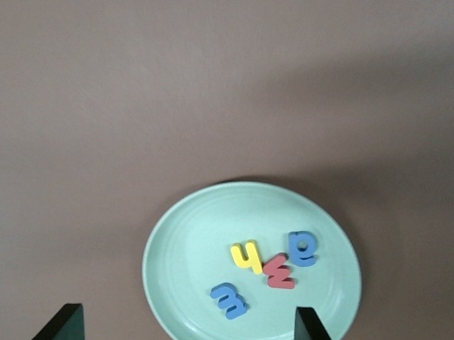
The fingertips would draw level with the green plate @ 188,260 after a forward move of 19.0 cm.
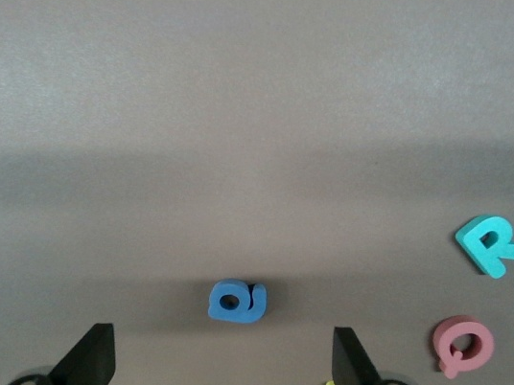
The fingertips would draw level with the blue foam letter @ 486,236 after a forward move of 5.0 cm.
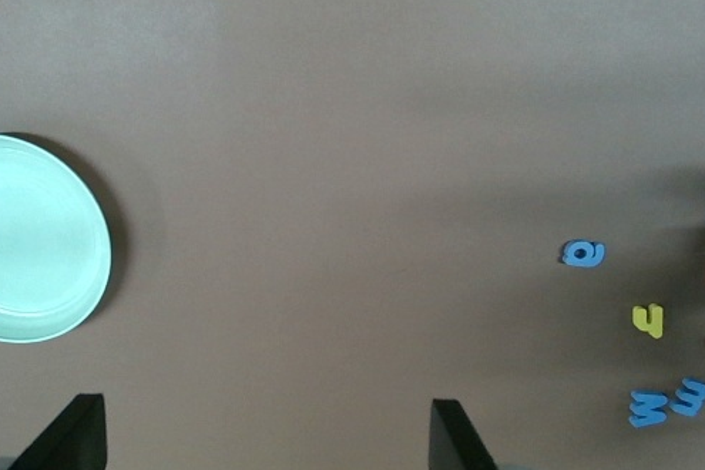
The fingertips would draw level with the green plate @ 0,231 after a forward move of 35.2 cm.
